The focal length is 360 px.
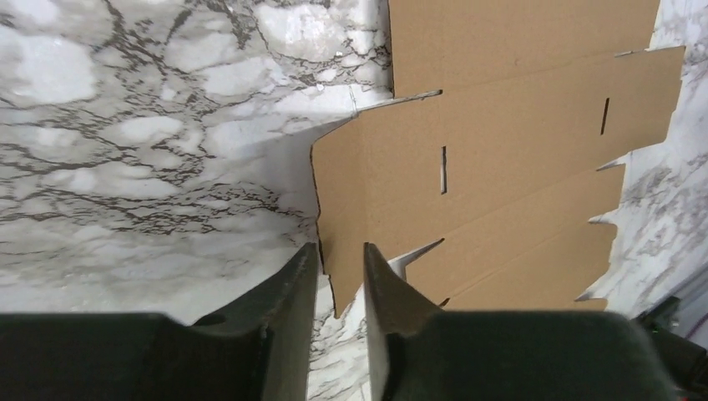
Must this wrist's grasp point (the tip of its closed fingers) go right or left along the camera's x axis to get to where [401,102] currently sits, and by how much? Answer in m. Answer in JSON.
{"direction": "right", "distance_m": 0.030}

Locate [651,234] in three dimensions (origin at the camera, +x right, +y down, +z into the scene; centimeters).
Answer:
(35.3, 3.5, 43.0)

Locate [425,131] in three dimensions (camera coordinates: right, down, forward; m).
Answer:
(0.038, -0.041, 0.203)

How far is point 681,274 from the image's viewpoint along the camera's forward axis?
0.534m

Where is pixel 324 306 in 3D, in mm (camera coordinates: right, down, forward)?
(-19, 57, 204)

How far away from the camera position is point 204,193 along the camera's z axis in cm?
15.3

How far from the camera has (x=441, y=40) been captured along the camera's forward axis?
7.52 inches

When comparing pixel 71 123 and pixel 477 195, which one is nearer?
pixel 71 123

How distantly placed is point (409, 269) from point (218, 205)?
0.121 meters

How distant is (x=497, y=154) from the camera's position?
24.0 centimetres

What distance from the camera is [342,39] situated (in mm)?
165

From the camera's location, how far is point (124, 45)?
0.411ft

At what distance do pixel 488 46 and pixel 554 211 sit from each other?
158 mm

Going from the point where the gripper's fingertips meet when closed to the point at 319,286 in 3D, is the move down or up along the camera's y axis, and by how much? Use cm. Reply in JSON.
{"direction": "down", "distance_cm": 2.6}

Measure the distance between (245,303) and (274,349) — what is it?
1.9 centimetres

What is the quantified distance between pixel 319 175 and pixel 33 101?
10.5cm

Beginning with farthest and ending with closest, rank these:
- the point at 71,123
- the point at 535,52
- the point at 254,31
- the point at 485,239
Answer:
the point at 485,239
the point at 535,52
the point at 254,31
the point at 71,123

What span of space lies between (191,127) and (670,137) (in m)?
0.463

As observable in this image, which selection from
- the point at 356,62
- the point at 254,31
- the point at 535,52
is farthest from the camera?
the point at 535,52

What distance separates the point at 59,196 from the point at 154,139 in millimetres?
37

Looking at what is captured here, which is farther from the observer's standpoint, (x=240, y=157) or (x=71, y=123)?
(x=240, y=157)

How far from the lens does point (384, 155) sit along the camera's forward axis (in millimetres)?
192

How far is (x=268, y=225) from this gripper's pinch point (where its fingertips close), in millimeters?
43

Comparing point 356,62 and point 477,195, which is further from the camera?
point 477,195

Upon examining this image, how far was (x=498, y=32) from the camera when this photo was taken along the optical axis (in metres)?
0.212

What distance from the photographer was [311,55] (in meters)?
0.160

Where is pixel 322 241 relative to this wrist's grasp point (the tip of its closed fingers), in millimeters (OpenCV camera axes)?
(-10, -1, 28)
